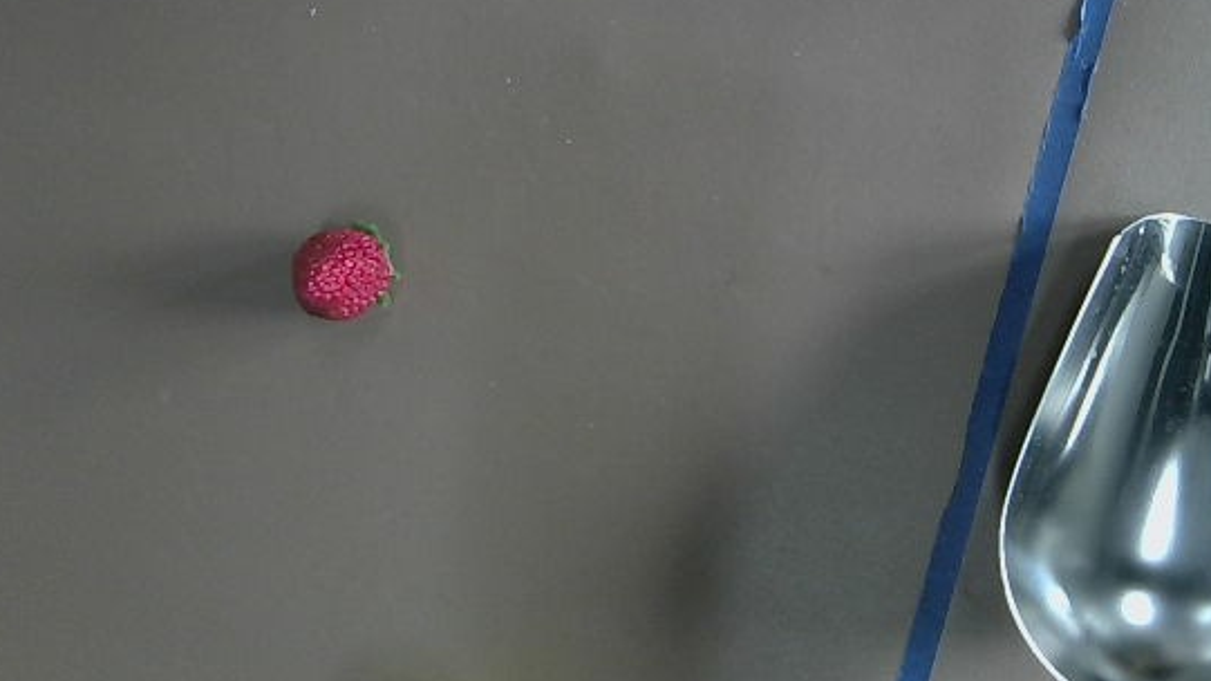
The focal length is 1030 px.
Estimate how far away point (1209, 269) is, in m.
0.326
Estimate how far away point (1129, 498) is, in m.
0.321
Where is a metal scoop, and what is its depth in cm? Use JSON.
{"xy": [1176, 507], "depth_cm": 31.8}
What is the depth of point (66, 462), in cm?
38.4
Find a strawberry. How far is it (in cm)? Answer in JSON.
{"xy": [345, 276], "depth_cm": 34.4}
